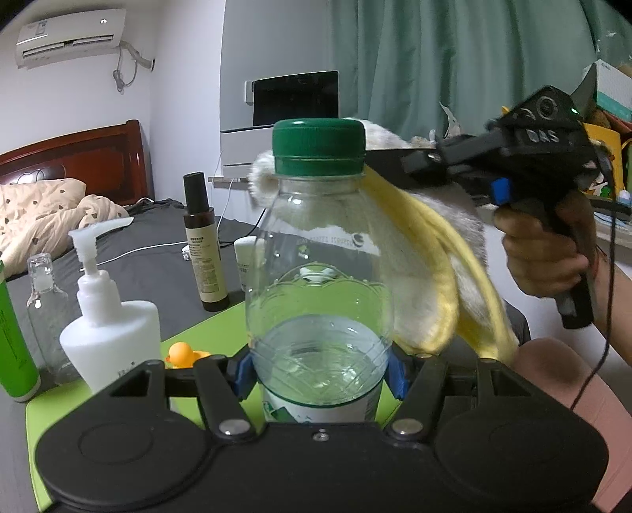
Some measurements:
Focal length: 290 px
[request] Need to know if the white pump bottle at (107, 316) is further from the camera than the dark-capped bottle at (205, 245).
[reply] no
[request] Tell me the distance between the green cap at (318, 146) and the green mat at (198, 332). Write numbers in words.
[reply] thirty-four centimetres
[request] Find the depth of the green mat at (198, 332). Write numbers in words.
[reply] thirty-six centimetres
[request] For this image, determine the depth of the spot at pixel (237, 189). Write numbers in words.
[reply] ninety-two centimetres
[request] If I'm looking through this camera, how far away is the orange toy duck at (180, 351)? Write numbers in words.
[reply] twenty-six centimetres
[request] If I drew a straight line from the spot at pixel (303, 233) to the white pump bottle at (107, 316), how long would it be? Write numbers in words.
[reply] thirteen centimetres
[request] I need the actual distance from the dark-capped bottle at (205, 245) to the orange toy duck at (180, 351), not the on-screen one. Write numbers in words.
[reply] sixteen centimetres
[request] The spot at pixel (179, 188): how much farther than the green cap at (318, 146)? Write numbers in words.
[reply] one hundred twenty-five centimetres
